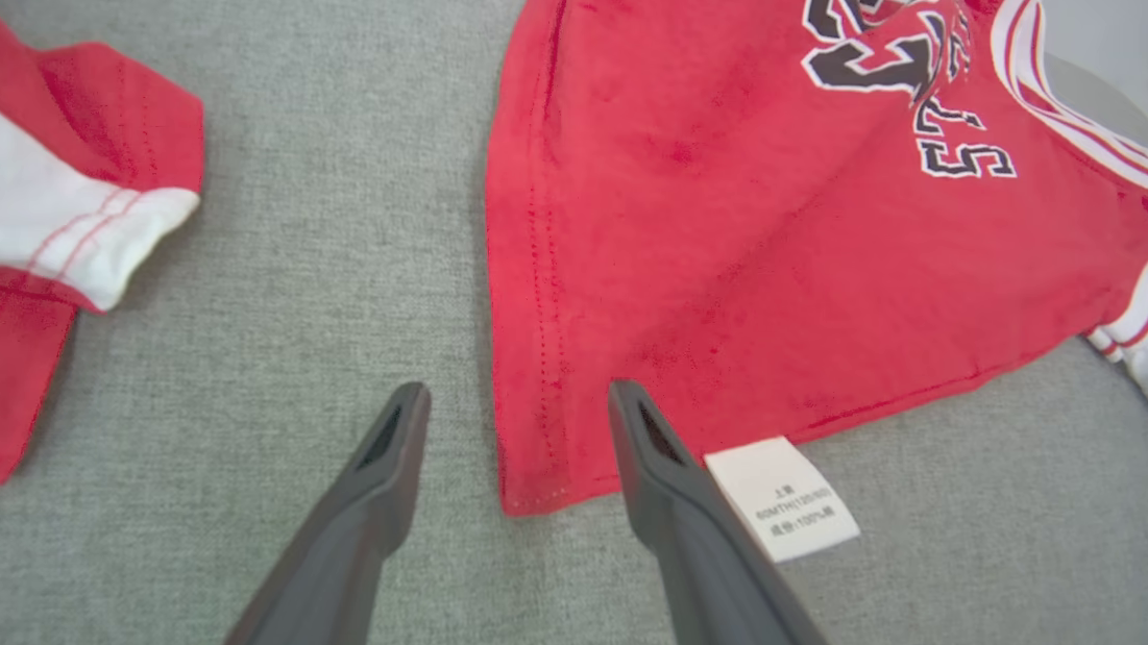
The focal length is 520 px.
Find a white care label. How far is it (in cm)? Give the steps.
Position in the image: (780, 497)
Endpoints: (749, 445), (818, 550)
Size in the image = sqrt((818 - 749)^2 + (550 - 445)^2) = 126 px
Physical size ≈ 2.9 cm
Depth = focal length * physical size / size in the image = 520 * 2.9 / 126 = 12.0 cm
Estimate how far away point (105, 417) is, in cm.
10.6
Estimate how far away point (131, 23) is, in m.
0.15
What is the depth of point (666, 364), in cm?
14.0
